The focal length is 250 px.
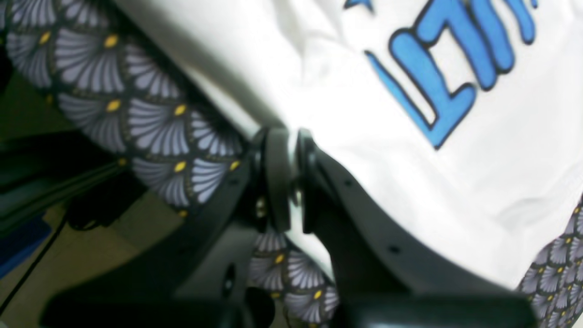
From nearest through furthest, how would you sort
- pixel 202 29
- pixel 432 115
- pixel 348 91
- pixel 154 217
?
1. pixel 202 29
2. pixel 348 91
3. pixel 432 115
4. pixel 154 217

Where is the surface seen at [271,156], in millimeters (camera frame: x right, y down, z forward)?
(-8, -3, 96)

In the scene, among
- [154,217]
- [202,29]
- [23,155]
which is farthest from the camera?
[154,217]

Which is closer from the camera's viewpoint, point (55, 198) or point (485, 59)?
point (485, 59)

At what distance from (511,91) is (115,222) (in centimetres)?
96.9

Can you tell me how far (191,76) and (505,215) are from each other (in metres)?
0.227

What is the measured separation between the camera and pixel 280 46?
11.2 cm

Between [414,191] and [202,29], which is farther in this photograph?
[414,191]

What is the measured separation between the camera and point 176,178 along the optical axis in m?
0.122

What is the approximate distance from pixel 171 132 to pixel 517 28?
212 millimetres

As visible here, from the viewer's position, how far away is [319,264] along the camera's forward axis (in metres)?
0.152

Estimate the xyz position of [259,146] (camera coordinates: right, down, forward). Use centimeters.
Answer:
(-1.3, -0.7, 10.1)

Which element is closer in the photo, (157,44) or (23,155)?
(157,44)

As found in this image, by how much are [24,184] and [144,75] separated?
0.182 m

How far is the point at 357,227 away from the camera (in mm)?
64

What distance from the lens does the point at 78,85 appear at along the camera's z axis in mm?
104

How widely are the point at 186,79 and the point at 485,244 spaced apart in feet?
0.700

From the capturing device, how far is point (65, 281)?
0.789 meters

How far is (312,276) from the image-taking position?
15.4 centimetres

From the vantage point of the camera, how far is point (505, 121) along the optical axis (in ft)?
0.549

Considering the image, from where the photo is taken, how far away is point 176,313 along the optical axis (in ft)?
0.119

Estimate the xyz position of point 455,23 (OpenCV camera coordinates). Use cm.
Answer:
(9.4, -8.1, 14.3)

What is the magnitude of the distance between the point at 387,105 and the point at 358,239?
9.6cm
